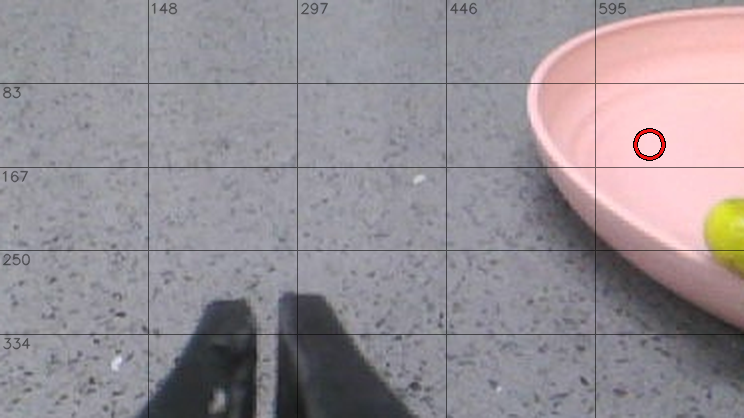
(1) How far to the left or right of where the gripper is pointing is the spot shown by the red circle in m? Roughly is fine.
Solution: 0.13 to the right
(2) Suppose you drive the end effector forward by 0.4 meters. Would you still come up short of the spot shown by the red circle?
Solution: No.
